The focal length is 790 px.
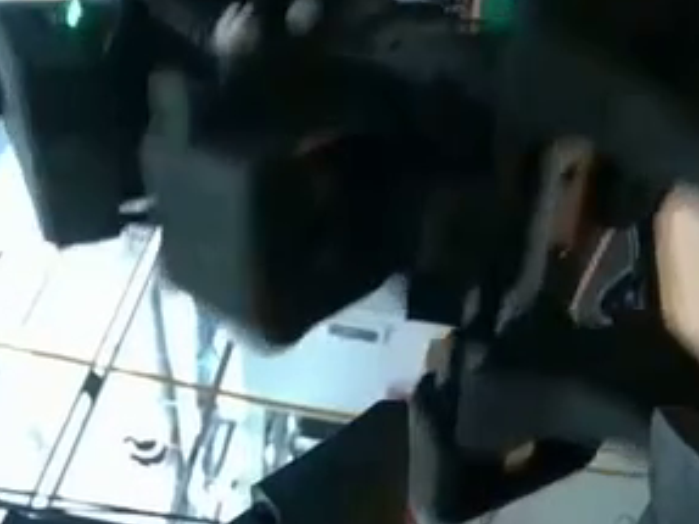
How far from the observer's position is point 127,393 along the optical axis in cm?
386.3

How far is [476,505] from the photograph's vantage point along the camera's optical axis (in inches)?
8.45

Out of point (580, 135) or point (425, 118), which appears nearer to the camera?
point (580, 135)

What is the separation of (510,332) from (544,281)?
0.054ft

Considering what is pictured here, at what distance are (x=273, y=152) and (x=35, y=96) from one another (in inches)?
3.02

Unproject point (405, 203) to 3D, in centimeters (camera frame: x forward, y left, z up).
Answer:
(19.2, -1.4, 1.4)

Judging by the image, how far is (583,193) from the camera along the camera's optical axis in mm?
186

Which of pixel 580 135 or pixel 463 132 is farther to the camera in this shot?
pixel 463 132

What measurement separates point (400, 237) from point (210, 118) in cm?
5.3

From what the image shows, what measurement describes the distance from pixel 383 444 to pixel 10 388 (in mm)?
3880

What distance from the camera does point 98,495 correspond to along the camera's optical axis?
3.645 metres

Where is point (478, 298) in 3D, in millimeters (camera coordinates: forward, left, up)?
(198, -33, -9)

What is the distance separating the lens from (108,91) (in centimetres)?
21.5

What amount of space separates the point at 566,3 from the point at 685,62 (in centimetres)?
2.6

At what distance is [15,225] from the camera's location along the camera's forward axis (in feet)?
13.045

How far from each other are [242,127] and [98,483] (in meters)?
3.798

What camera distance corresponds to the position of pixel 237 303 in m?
0.174

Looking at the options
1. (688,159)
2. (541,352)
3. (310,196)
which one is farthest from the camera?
(541,352)

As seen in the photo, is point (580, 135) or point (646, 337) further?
point (646, 337)

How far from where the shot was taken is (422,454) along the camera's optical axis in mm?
213

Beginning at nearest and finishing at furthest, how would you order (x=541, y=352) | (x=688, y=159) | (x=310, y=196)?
(x=688, y=159)
(x=310, y=196)
(x=541, y=352)

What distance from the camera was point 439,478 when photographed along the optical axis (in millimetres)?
212

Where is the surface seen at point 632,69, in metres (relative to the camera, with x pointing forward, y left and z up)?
(0.146, -0.054, 0.037)
